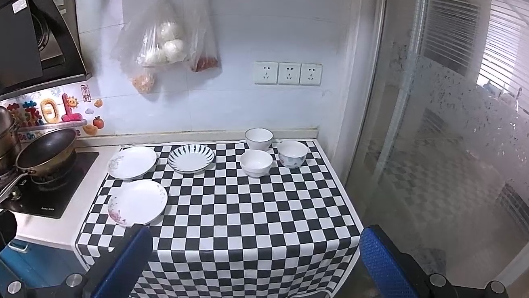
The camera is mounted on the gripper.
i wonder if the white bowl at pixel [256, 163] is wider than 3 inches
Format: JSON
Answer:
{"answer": true}
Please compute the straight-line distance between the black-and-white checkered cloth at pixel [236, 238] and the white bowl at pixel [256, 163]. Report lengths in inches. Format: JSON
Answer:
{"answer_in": 13.8}
